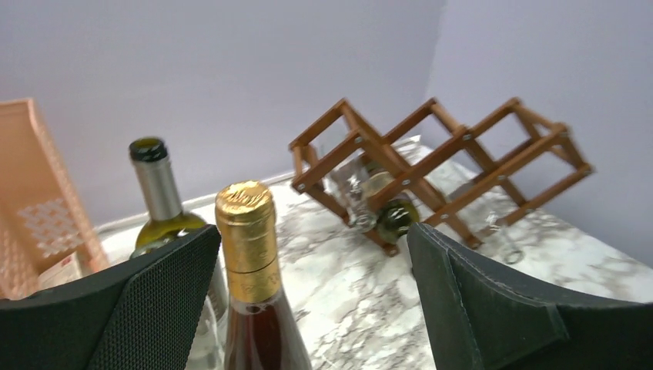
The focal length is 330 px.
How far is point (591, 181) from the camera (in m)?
0.65
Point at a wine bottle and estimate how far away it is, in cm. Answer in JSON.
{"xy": [264, 347], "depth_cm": 20.4}
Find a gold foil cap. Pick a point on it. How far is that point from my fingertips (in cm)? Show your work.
Where the fingertips would meet: pixel (313, 231), depth ≈ 14.9 cm
Gold foil cap: pixel (246, 216), depth ≈ 15.3 cm
Ahead = object depth − fingertip depth = 15.3 − 14.9 = 0.4 cm
Right of the fingertips ≈ -3.1 cm
Down from the fingertips ≈ -0.6 cm
Straight-line distance = √(ahead² + right² + down²) = √(0.4² + (-3.1)² + (-0.6)²) = 3.2 cm
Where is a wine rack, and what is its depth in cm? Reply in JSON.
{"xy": [550, 134], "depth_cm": 47.5}
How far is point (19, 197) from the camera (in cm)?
42.4
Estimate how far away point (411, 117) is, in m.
0.57
